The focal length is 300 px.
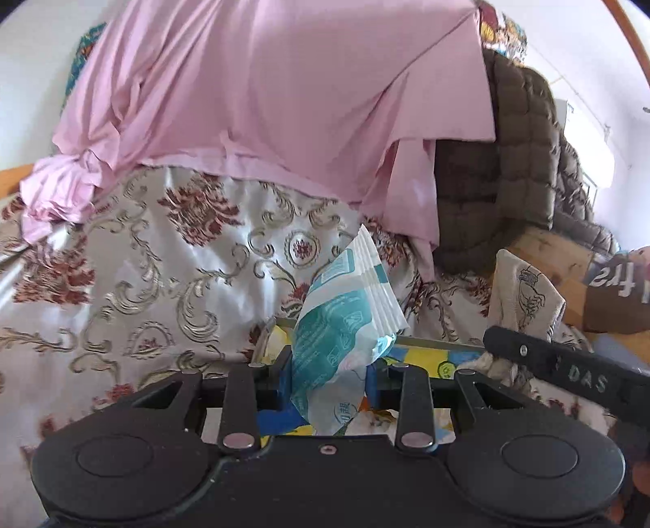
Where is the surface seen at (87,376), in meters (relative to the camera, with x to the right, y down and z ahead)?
(-0.260, 0.103, 0.239)

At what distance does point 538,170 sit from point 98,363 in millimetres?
844

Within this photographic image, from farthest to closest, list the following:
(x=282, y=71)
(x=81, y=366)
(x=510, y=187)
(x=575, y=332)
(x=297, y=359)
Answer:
(x=282, y=71) → (x=510, y=187) → (x=575, y=332) → (x=81, y=366) → (x=297, y=359)

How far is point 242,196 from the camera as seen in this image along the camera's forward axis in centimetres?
56.0

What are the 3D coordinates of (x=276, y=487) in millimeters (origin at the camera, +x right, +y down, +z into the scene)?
(-10, 39, 47)

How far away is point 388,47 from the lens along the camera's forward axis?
0.801 meters

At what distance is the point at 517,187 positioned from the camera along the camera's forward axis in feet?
1.829

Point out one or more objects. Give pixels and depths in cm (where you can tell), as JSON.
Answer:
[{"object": "bed", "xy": [163, 260], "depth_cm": 40.4}, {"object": "teal tissue pack", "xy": [345, 321], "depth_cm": 11.7}, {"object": "colourful box", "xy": [423, 358]}]

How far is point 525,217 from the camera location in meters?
0.539

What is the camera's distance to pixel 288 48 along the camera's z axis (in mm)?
735

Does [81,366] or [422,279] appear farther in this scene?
[422,279]

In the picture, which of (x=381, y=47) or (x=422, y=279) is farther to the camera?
(x=381, y=47)

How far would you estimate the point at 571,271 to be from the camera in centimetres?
49.9

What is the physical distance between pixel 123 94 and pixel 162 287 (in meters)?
0.737

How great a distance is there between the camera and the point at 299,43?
74.0 cm

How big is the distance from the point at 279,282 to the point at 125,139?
62.0 centimetres

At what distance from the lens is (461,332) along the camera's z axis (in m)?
0.541

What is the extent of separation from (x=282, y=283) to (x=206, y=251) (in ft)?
0.441
